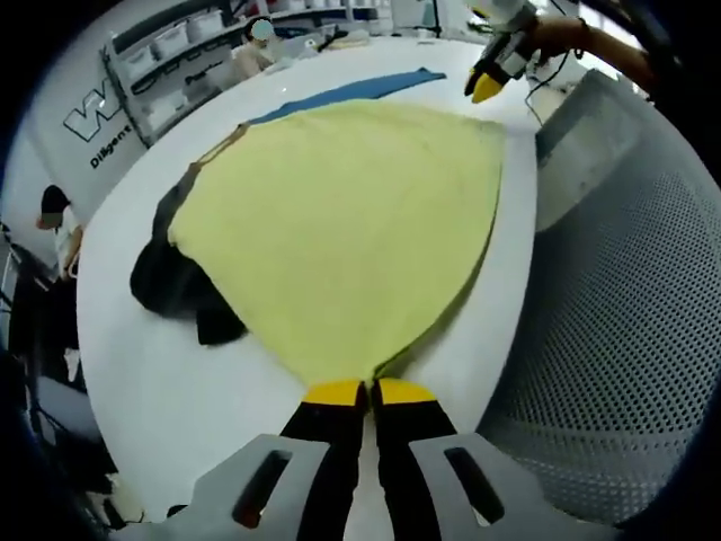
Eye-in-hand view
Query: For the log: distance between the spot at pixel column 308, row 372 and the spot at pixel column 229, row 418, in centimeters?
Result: 7.2 centimeters
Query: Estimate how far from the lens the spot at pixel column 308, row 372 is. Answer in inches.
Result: 4.9 inches
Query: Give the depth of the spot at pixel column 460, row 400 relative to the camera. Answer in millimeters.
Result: 115 millimeters
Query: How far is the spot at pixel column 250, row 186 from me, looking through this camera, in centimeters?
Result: 22.2 centimeters
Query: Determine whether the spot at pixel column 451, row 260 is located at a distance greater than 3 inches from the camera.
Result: yes
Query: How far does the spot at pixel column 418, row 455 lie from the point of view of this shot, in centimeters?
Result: 5.2 centimeters
